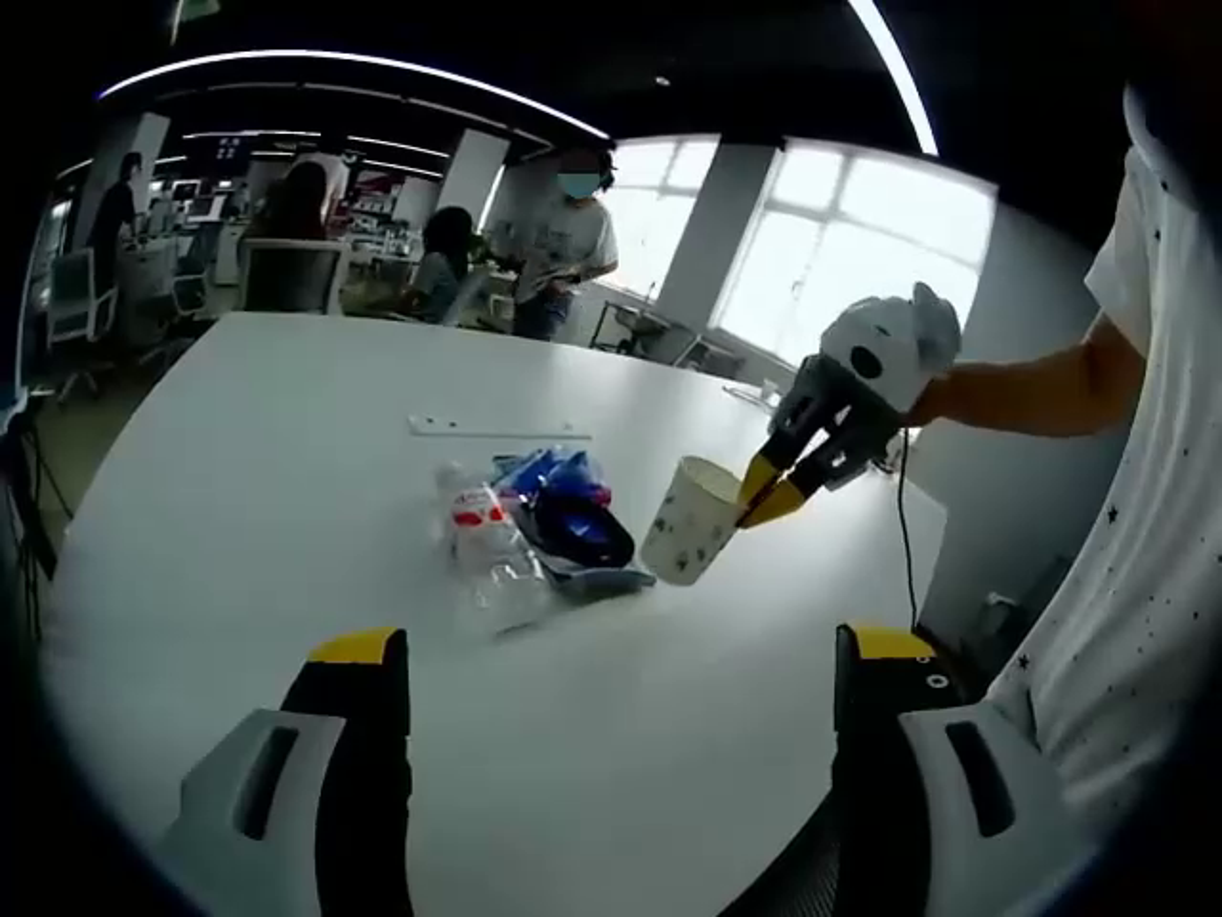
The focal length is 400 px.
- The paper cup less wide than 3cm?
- no
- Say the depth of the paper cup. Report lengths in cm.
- Maybe 26.4cm.
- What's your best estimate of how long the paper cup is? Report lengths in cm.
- I'd say 9.5cm.
